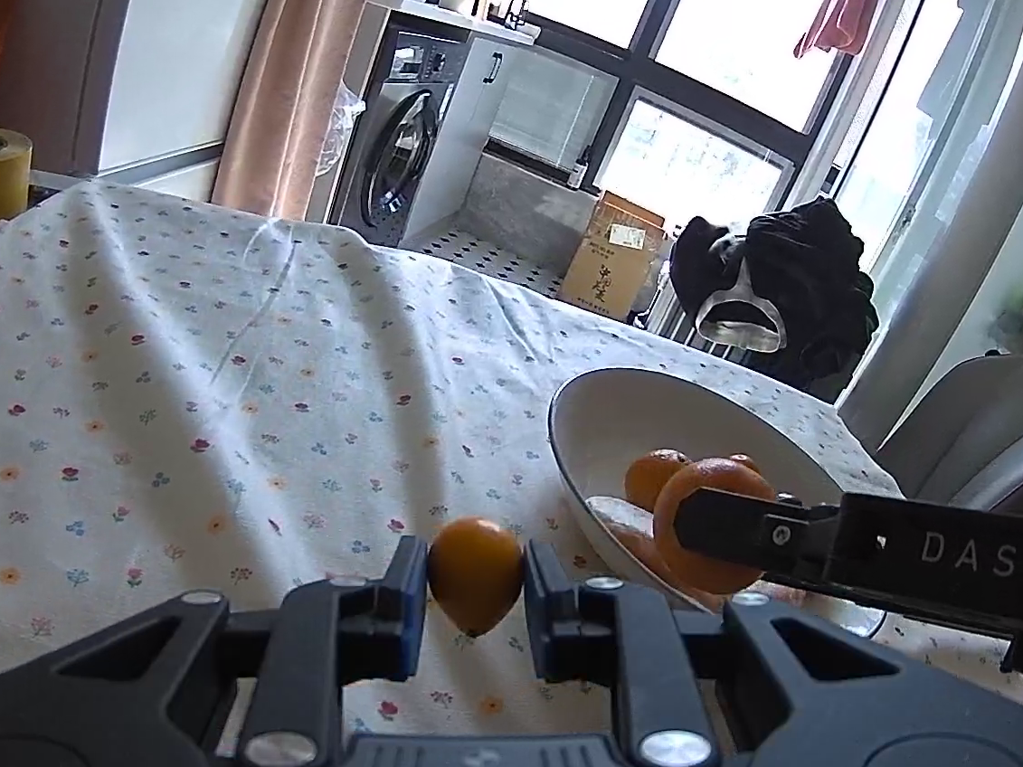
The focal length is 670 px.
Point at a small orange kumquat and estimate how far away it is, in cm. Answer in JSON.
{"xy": [474, 564], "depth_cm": 13.4}
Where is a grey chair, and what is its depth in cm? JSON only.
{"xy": [1002, 424], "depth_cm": 94.5}
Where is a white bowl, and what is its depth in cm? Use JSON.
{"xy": [575, 404], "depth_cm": 34.3}
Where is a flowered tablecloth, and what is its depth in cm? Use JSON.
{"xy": [123, 379], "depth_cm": 27.3}
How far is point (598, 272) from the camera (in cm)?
252.2
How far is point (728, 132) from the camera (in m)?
2.53
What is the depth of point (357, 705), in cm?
19.8
